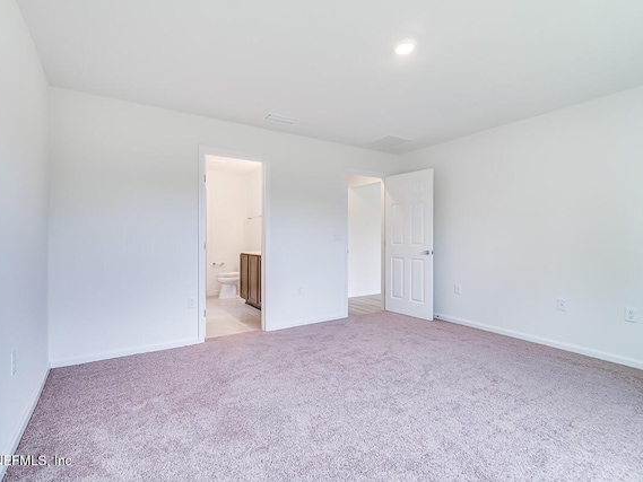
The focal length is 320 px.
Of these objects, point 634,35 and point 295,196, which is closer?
point 634,35

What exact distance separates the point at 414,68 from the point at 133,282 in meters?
3.06

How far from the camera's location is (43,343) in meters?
2.41

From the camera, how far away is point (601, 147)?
3.10m

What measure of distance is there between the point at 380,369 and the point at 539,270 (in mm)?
2138

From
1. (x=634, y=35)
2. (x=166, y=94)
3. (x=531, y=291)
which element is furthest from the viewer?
(x=531, y=291)

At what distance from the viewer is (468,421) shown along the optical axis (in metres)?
1.97

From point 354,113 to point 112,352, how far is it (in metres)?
3.30

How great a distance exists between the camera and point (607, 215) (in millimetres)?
3062

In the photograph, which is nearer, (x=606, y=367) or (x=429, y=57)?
(x=429, y=57)

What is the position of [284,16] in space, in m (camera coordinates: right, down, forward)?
(-0.22, -1.33, 1.89)

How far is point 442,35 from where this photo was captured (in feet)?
6.86

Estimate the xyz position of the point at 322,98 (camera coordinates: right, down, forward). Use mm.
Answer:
(4, -1326, 3005)

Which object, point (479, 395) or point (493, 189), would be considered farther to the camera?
point (493, 189)

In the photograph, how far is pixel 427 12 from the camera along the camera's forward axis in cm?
189

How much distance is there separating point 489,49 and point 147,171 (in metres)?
3.03

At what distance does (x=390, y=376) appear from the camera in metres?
2.59

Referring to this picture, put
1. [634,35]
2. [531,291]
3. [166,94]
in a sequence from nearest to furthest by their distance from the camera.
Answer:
[634,35] → [166,94] → [531,291]

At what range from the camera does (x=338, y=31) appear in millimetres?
2034

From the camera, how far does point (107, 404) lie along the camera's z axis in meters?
2.07

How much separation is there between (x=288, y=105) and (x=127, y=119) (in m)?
1.54

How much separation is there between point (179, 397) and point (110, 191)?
6.40 feet

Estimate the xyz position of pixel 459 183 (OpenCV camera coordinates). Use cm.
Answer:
(180, -75, 430)
